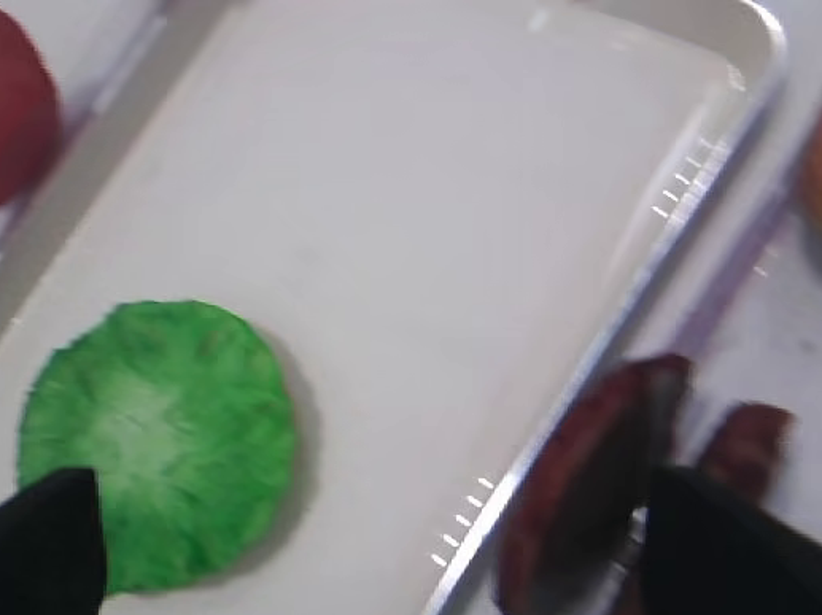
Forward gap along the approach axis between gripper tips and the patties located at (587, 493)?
7.6 centimeters forward.

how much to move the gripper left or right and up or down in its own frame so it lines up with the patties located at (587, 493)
Move 5.8 centimeters right and 4.3 centimeters down.

